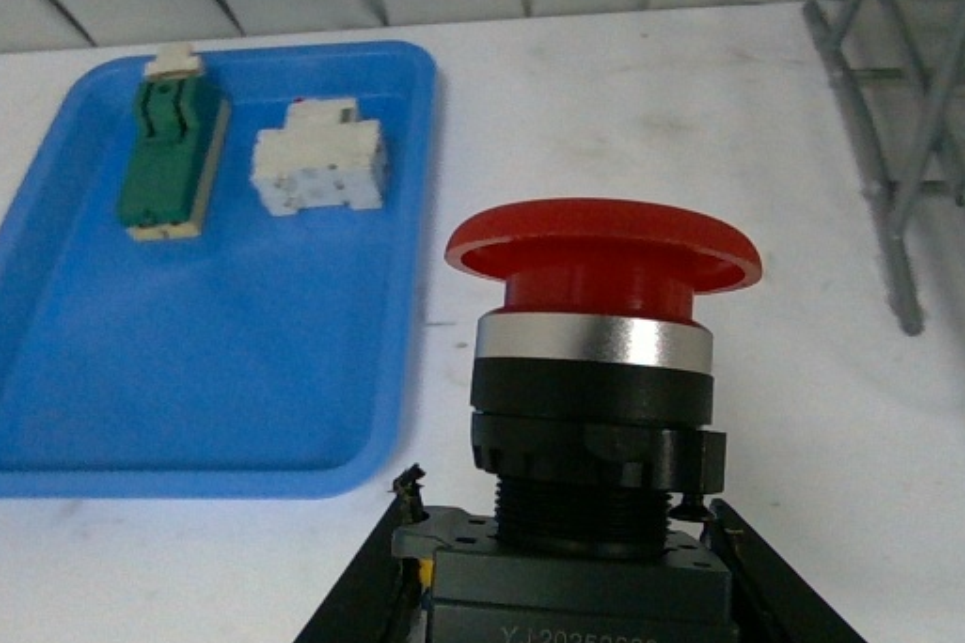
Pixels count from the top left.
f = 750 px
### I need the width of the white breaker. Tell me briefly.
The breadth of the white breaker is about 8.3 cm.

### Let me know the depth of the white breaker. Use a full sentence.
From the look of it, the white breaker is 46.4 cm from the camera.

### What's the camera's distance to the blue tray? Use a full sentence.
The photo places the blue tray at a depth of 42.9 cm.

### Find the real distance, not the image one, between the white breaker located at (324,160) and the blue tray located at (219,363). Use a full sentence.
From the white breaker located at (324,160) to the blue tray located at (219,363) it is 14.0 cm.

